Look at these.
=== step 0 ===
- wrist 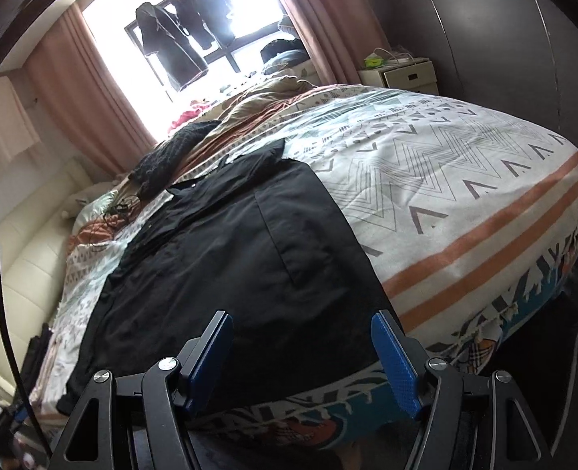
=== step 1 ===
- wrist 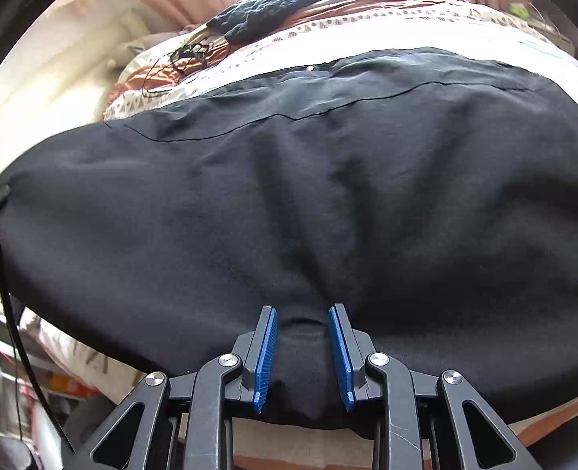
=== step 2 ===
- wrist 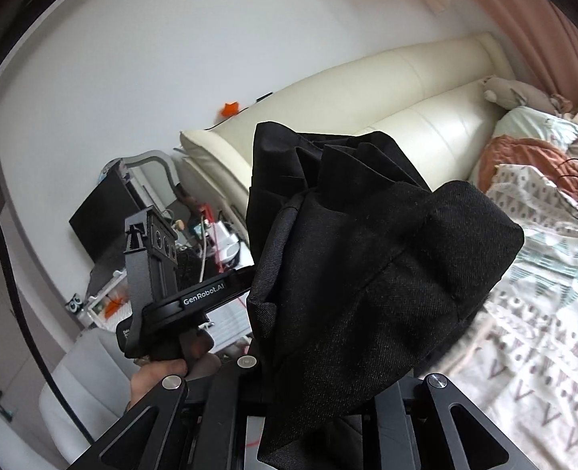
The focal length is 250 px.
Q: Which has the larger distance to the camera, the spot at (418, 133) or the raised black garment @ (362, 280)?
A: spot at (418, 133)
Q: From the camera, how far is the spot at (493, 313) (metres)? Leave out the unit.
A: 0.374
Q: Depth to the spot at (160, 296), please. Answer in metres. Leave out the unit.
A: 0.169
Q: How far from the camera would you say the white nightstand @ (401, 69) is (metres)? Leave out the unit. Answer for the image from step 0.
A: 1.164
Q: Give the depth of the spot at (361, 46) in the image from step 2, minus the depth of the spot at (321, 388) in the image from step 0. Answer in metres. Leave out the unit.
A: 0.626
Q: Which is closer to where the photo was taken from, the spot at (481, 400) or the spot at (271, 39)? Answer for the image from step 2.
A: spot at (481, 400)
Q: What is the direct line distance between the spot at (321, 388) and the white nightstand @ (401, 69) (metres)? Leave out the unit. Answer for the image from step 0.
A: 1.664
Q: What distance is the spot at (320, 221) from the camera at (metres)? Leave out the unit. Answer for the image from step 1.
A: 0.137
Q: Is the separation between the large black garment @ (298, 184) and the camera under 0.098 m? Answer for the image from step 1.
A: no
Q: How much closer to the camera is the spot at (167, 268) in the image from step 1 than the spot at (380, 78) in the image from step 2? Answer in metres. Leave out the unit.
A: 0.616
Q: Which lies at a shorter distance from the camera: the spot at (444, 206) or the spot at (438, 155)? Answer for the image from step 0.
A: spot at (444, 206)
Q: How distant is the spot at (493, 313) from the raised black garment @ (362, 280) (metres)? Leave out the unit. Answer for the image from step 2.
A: 0.533
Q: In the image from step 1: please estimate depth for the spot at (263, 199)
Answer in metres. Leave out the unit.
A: 0.151
